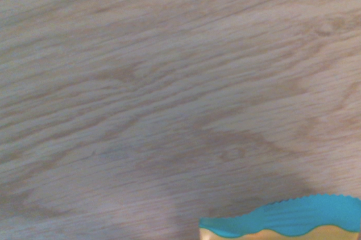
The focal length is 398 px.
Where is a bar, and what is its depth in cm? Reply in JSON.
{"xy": [281, 234], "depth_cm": 13.2}
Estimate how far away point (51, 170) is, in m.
0.151
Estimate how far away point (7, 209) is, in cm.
15.1
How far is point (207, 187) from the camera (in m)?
0.149
